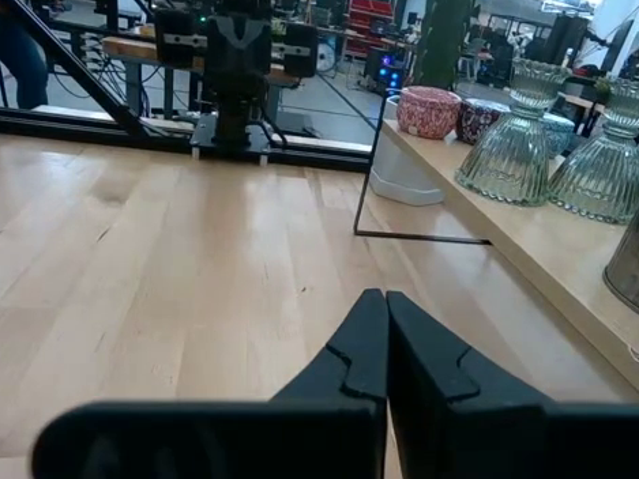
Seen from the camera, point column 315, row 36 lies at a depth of 21.6 inches.
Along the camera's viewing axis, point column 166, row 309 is 14.6 inches out.
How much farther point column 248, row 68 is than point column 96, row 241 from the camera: 2.8 inches.
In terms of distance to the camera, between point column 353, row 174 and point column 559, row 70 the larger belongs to point column 353, row 174.
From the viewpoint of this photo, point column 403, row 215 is 24.8 inches away.
